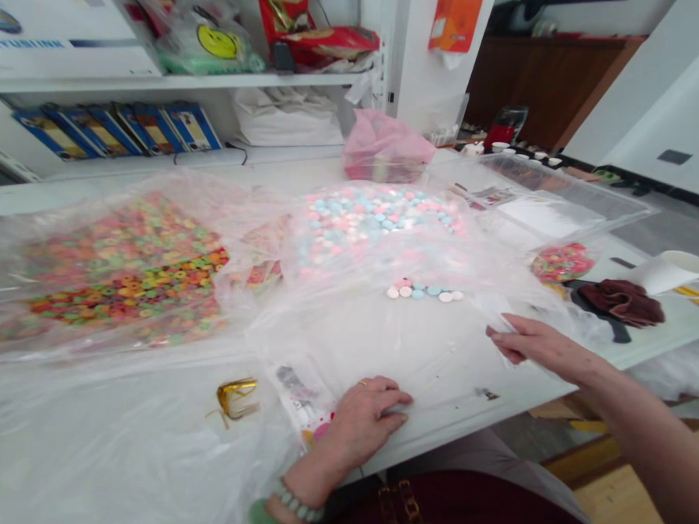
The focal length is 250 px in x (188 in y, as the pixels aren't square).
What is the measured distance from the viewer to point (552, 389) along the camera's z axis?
34.4 cm

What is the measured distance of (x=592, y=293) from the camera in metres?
0.44

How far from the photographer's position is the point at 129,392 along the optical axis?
35.0 cm

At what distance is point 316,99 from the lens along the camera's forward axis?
3.172 ft

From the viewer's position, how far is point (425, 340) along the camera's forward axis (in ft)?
1.36

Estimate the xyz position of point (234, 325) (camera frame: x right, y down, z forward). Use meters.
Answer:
(-0.185, 0.138, 0.423)

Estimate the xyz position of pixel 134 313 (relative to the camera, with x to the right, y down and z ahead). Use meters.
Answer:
(-0.353, 0.114, 0.447)

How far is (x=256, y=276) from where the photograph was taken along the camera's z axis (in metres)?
0.49

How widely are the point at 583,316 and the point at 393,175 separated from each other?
689mm

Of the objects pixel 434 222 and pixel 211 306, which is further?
pixel 434 222

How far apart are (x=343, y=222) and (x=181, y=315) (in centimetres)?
37.1

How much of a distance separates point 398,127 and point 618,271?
2.735ft

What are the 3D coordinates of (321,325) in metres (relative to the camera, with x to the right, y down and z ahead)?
(-0.046, 0.148, 0.437)

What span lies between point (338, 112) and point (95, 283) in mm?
1132

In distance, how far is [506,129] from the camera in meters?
1.20

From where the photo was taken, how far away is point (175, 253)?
19.41 inches

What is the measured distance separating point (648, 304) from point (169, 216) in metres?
0.90

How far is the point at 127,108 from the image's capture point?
916mm

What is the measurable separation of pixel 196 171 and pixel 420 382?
0.59 metres
